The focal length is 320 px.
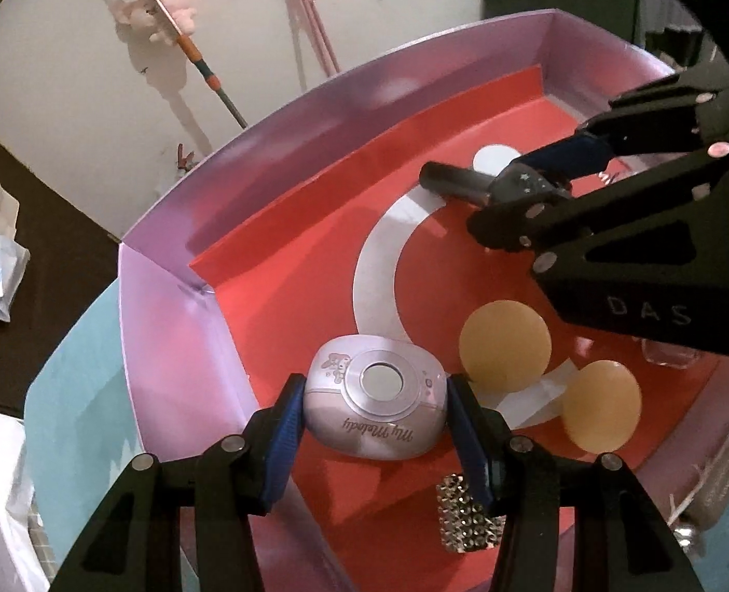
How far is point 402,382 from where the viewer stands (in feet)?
0.33

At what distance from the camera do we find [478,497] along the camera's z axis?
6.5 centimetres

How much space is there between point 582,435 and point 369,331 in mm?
104

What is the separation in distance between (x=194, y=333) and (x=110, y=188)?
116.1cm

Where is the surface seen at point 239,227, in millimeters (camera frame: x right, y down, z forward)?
(-65, -36, 155)

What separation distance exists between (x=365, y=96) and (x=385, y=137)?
0.03 meters

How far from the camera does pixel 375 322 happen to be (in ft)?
0.49

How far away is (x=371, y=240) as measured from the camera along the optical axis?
164mm

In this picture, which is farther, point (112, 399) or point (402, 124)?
point (112, 399)

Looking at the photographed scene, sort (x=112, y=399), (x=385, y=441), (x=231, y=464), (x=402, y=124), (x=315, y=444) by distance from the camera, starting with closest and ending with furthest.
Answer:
(x=231, y=464) → (x=385, y=441) → (x=315, y=444) → (x=402, y=124) → (x=112, y=399)

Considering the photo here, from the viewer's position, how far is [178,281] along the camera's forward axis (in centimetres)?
16.3

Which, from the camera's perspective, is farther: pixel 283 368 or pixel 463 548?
pixel 283 368

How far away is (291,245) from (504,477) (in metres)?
0.15

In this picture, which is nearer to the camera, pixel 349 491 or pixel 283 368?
pixel 349 491

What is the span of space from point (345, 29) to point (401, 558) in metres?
1.26

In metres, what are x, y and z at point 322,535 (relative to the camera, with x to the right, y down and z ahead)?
(-0.020, 0.108, 0.115)

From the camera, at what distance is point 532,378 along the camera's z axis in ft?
0.36

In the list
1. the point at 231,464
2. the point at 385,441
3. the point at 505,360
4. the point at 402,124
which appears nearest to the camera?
the point at 231,464

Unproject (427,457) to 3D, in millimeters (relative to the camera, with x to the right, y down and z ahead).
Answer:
(26, 67, 120)

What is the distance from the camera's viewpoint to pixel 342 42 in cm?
86.6

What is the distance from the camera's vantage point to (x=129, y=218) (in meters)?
0.99

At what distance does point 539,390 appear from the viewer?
118 millimetres

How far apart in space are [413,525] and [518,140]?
0.697 feet
